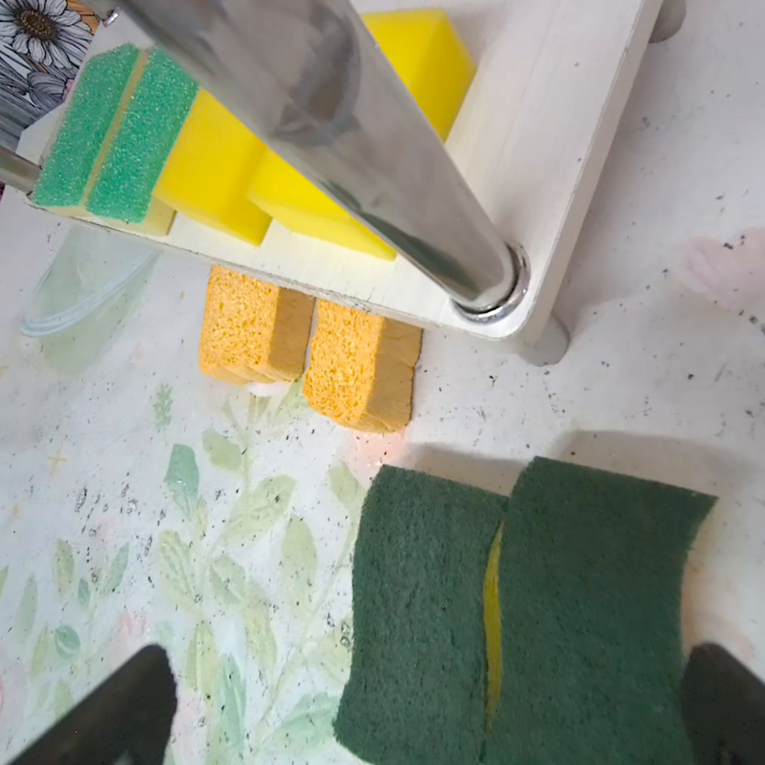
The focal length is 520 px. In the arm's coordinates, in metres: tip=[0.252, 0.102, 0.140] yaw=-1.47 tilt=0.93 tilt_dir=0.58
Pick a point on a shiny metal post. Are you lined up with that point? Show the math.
Shiny metal post: pixel (309, 82)
Going straight down, the gripper lands at: (585, 620)
Offset right in the picture ≈ -0.005 m
Offset up in the picture ≈ 0.101 m
Picture right, in the arm's axes = (cos(yaw), sin(yaw)) = (cos(-1.47), sin(-1.47)) = (0.101, -0.995)
Picture up, in the arm's axes = (-sin(yaw), cos(yaw)) = (0.995, 0.101)
Move = offset right × picture right + offset up × picture up = -0.005 × (0.101, -0.995) + 0.101 × (0.995, 0.101) = (0.100, 0.015) m
Target = tip + move = (0.252, 0.102) + (0.100, 0.015) = (0.352, 0.117) m
Distance to move = √(0.100² + 0.015²) = 0.101 m
Lined up (within 0.02 m)? 0.101 ≥ 0.02, so no
